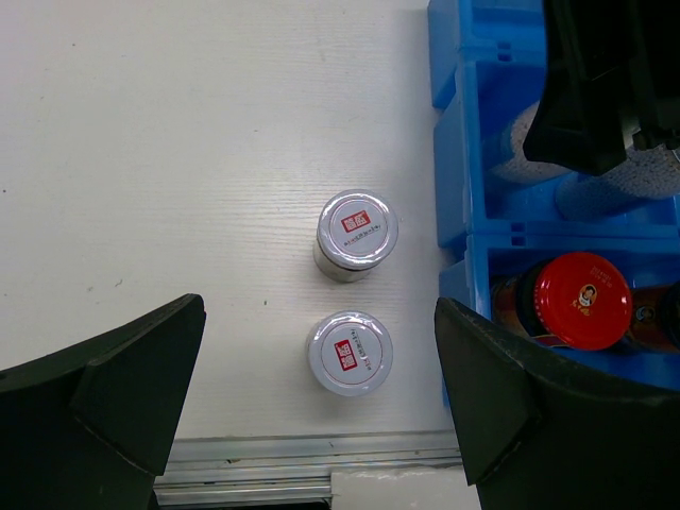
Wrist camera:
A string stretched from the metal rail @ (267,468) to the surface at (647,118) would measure 0.373 metres.
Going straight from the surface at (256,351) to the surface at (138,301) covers 0.119 metres.
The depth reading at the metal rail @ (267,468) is 0.372 metres.
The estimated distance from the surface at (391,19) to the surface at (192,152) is 0.262 metres.
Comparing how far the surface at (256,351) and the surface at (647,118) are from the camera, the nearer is the surface at (647,118).
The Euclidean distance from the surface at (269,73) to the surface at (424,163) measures 0.187 metres.
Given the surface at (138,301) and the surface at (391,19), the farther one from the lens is the surface at (391,19).
